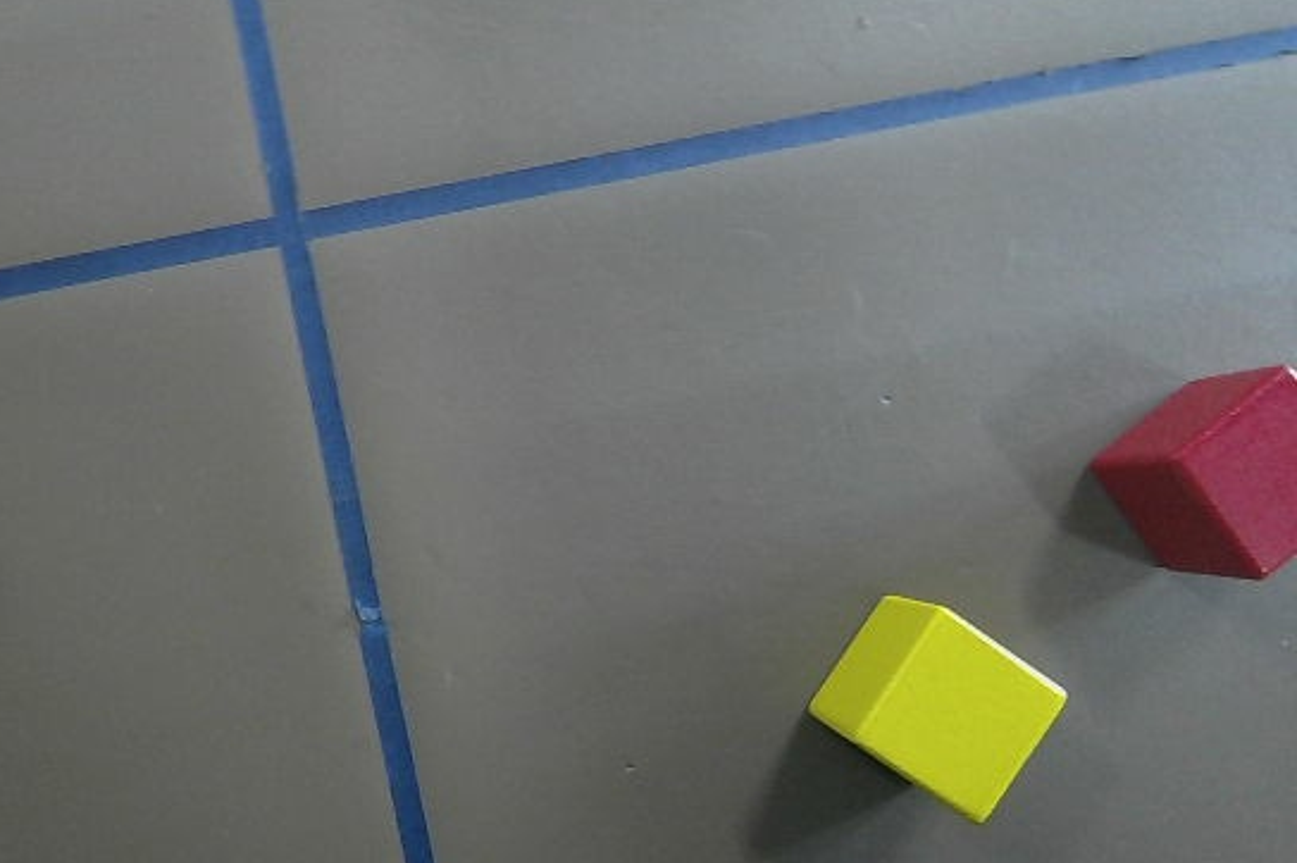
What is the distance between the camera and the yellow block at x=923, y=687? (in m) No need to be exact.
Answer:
Somewhere near 0.31 m.
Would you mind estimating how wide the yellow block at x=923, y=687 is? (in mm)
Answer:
Roughly 60 mm.
